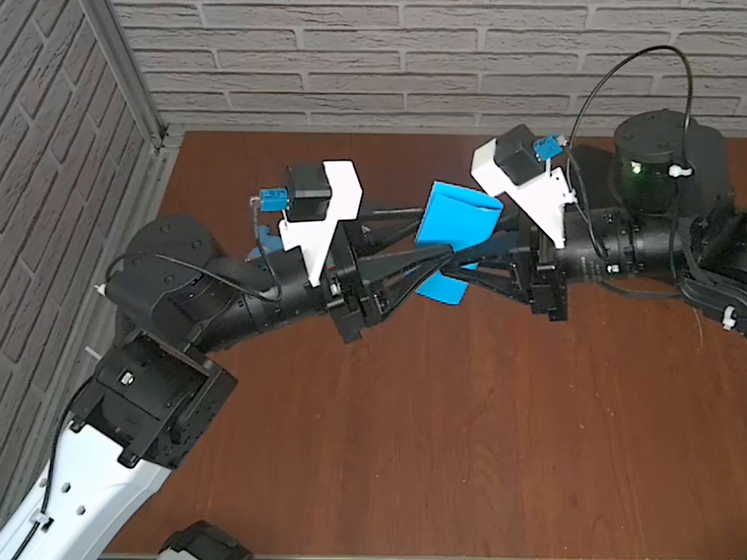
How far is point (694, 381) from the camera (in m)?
0.94
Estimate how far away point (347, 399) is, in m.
0.92
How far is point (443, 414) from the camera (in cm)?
89.9
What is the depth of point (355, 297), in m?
0.48
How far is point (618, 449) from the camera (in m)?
0.87
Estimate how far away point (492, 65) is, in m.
1.16
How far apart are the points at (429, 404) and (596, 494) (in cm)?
23.9
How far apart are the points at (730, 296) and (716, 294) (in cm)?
0.9
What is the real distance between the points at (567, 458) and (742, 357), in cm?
30.1
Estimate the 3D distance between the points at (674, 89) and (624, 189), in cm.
78.8
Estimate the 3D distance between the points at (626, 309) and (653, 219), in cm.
56.8
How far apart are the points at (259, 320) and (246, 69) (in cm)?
76.8
